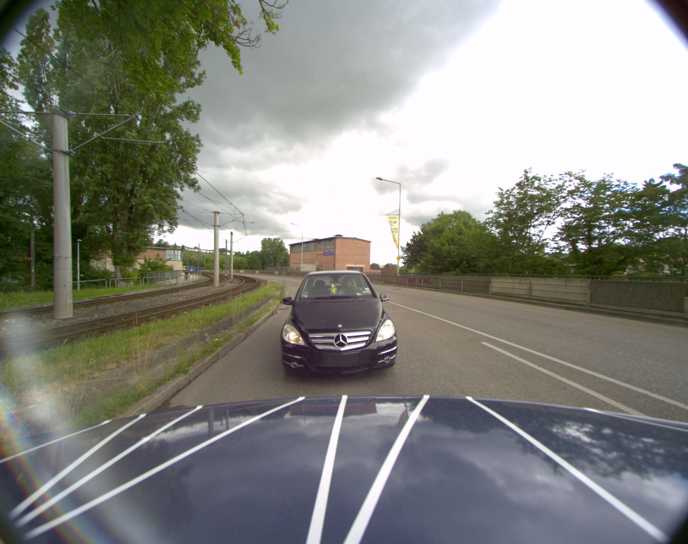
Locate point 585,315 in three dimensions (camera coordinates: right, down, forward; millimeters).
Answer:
(7687, 1297, 7741)

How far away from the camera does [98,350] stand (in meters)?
4.35

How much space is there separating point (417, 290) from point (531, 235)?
10.3 m

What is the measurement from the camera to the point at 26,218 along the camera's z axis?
57.2 ft

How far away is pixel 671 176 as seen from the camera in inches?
479

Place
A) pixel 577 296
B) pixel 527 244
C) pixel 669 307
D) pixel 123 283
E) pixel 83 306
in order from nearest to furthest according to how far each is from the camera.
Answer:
pixel 669 307 < pixel 577 296 < pixel 83 306 < pixel 527 244 < pixel 123 283

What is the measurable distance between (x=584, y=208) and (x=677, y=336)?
532 inches

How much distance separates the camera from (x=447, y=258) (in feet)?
78.6

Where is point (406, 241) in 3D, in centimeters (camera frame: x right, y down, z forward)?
(897, -493, 3547)

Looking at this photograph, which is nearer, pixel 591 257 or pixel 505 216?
pixel 591 257

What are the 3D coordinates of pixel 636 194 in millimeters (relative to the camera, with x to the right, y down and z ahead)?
(15362, -4231, 12743)

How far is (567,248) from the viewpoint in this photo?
60.6 feet

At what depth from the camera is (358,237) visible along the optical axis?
57.4 meters

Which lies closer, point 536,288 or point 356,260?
point 536,288

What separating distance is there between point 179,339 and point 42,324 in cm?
688

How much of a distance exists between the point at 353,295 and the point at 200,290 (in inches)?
669

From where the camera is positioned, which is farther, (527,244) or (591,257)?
(527,244)

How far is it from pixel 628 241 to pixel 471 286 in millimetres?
7267

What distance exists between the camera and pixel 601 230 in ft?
46.0

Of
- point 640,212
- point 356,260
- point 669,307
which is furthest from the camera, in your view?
point 356,260

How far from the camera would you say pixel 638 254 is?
44.4 ft

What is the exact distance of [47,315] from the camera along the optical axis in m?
8.72

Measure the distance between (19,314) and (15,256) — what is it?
1262 cm
